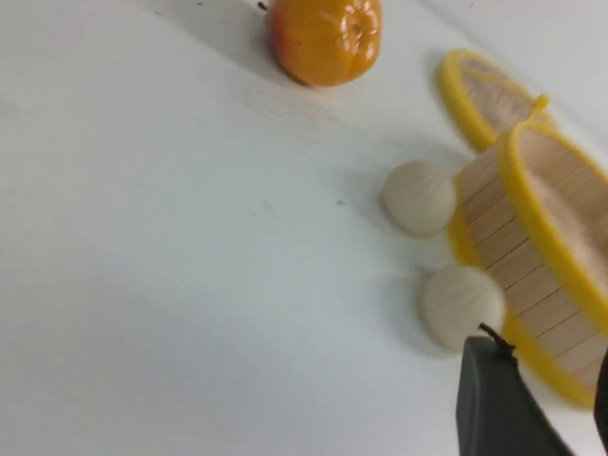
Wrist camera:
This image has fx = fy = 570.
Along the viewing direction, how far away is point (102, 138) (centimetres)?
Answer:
approx. 26.8 cm
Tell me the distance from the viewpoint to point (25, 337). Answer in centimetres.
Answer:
approx. 19.1 cm
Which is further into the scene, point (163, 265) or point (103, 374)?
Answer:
point (163, 265)
